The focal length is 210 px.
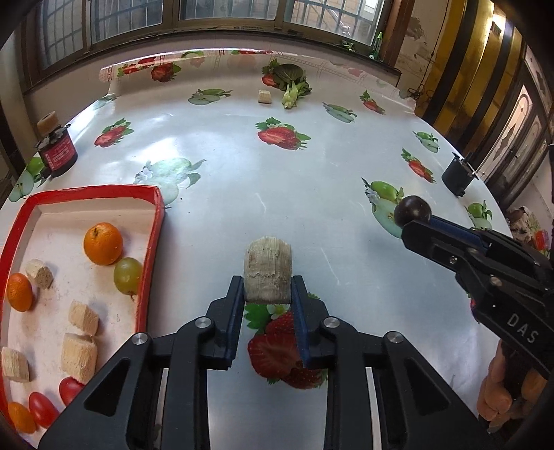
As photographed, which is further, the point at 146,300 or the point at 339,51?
the point at 339,51

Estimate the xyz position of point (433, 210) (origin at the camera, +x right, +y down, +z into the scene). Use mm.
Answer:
(250, -25, 245)

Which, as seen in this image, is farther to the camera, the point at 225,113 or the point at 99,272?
the point at 225,113

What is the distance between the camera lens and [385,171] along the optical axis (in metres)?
0.275

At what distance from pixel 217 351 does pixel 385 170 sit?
31.4cm

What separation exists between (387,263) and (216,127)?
27.6 cm

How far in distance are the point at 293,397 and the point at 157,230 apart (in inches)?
6.10

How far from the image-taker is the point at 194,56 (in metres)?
0.308

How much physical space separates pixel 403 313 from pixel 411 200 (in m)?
0.108

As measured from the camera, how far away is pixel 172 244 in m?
0.165

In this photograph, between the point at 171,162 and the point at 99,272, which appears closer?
the point at 99,272

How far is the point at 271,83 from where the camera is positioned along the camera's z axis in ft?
1.344

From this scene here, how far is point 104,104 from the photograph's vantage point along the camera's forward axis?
31.1 cm

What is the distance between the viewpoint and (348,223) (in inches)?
7.96

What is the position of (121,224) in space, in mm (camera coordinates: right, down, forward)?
(-133, -2, 164)

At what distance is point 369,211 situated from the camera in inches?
8.59

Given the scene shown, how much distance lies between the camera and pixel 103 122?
27.6cm

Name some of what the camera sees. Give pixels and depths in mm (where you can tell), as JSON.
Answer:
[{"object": "black container", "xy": [459, 175]}, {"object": "red label", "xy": [57, 152]}, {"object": "small beige chunk", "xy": [264, 96], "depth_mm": 334}, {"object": "leafy green vegetable", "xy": [293, 85], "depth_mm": 358}, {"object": "fruit-print tablecloth", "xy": [312, 180], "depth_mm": 232}, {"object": "green grape", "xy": [127, 275], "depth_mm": 121}]
